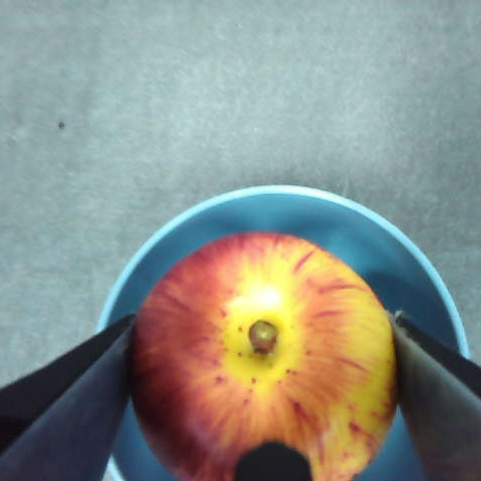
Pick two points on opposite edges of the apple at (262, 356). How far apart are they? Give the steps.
Physical span ≈ 6.5 cm
Edges: (132, 356), (394, 356)
Span in pixels = 394 − 132 = 262 px
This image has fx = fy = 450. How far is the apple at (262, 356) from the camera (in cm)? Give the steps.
Depth = focal length × physical span / span in pixels = 450 × 6.5 / 262 = 11.2 cm
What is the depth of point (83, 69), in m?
0.245
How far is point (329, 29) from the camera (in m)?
0.236
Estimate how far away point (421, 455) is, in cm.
11.1
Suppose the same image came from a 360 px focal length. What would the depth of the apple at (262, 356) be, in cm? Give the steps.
Depth = focal length × physical span / span in pixels = 360 × 6.5 / 262 = 8.9 cm
